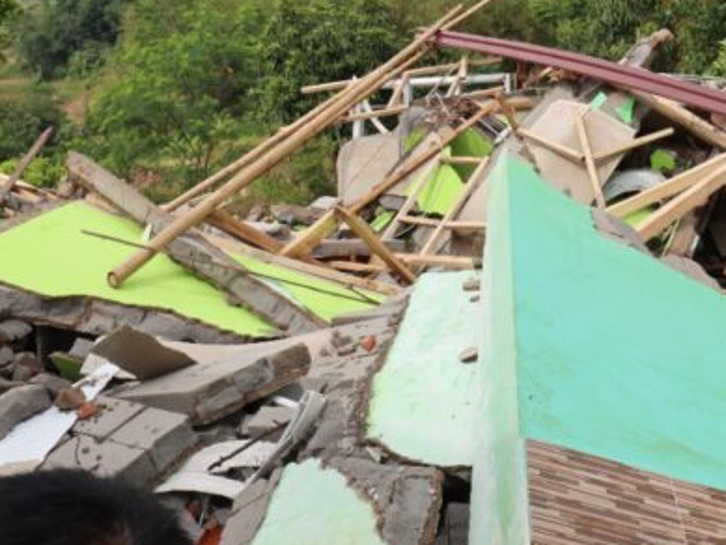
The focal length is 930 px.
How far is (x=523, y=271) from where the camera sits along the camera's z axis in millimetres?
3116

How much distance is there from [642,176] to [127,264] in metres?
3.55

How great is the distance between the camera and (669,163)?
6.69 m

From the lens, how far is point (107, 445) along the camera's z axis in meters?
3.64

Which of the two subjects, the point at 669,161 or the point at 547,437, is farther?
the point at 669,161

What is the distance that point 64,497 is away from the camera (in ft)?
3.34

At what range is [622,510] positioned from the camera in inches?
86.6

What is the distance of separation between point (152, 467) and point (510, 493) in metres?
1.69

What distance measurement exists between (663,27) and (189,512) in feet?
33.5

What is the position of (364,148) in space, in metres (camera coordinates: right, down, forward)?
(0.06, -1.23, 9.23)

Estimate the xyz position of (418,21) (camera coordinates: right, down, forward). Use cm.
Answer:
(110, -469, 1712)

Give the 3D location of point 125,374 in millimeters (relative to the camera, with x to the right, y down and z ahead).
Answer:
(-1004, 439, 4383)

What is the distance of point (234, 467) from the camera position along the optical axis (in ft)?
11.7

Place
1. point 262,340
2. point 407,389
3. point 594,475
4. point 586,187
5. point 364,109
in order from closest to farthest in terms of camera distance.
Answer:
point 594,475 → point 407,389 → point 262,340 → point 586,187 → point 364,109

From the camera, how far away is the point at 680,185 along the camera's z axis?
5.69m

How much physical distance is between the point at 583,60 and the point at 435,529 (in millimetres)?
6237

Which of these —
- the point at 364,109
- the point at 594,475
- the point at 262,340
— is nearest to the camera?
the point at 594,475

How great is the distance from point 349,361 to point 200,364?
756 millimetres

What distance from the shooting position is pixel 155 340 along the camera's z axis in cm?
433

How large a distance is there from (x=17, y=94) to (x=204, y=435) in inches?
1261

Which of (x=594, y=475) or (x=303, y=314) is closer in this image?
(x=594, y=475)

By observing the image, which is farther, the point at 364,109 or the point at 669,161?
the point at 364,109

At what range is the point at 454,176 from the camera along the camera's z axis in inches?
298
